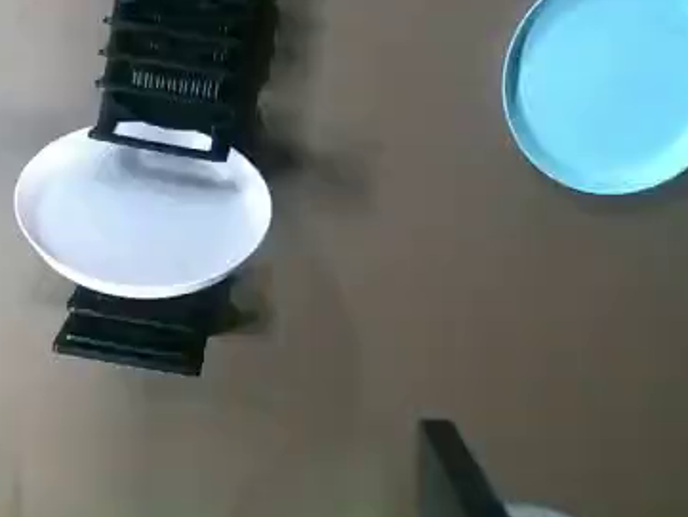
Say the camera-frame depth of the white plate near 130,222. Roughly 55.0 centimeters from the viewpoint.
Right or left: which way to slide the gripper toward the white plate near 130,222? The white plate near 130,222? left.
